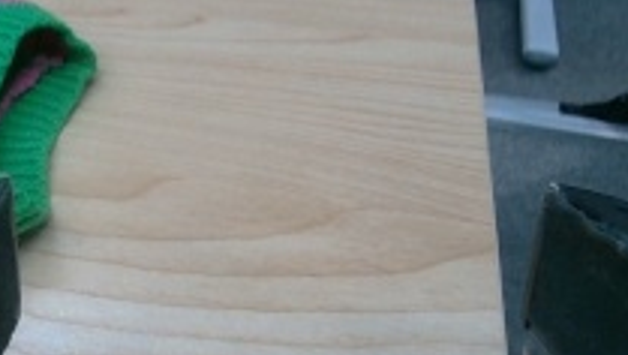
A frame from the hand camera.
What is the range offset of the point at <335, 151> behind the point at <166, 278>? Approx. 4.4 cm
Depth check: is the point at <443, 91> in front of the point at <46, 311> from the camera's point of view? No
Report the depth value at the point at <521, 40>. Approx. 146.5 cm
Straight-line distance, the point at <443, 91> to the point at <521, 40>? Approx. 131.1 cm
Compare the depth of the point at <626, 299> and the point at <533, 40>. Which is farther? The point at <533, 40>
